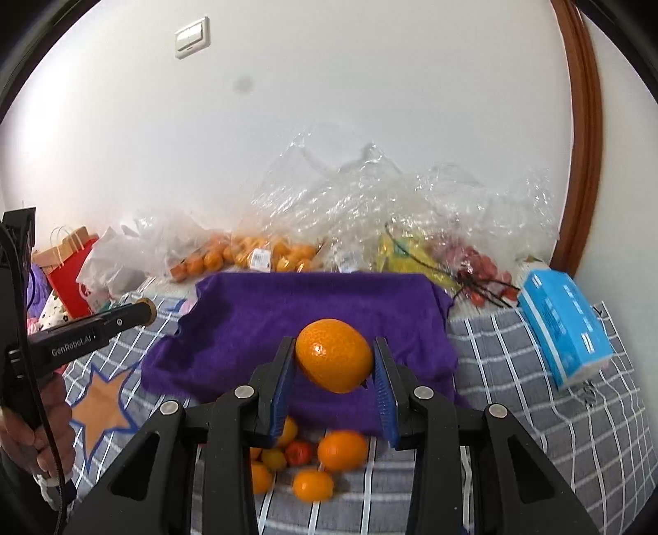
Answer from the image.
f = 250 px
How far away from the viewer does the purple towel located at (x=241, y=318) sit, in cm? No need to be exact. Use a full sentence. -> The estimated depth of the purple towel located at (x=241, y=318) from the camera is 35 centimetres.
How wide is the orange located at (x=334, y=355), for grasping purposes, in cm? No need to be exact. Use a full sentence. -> The orange located at (x=334, y=355) is approximately 3 centimetres in width.
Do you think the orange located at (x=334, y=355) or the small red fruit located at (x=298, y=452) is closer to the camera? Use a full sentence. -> Between the orange located at (x=334, y=355) and the small red fruit located at (x=298, y=452), the one closer to the camera is the orange.
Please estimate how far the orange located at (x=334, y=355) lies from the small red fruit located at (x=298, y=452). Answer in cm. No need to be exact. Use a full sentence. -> The actual distance between the orange located at (x=334, y=355) and the small red fruit located at (x=298, y=452) is close to 14 centimetres.
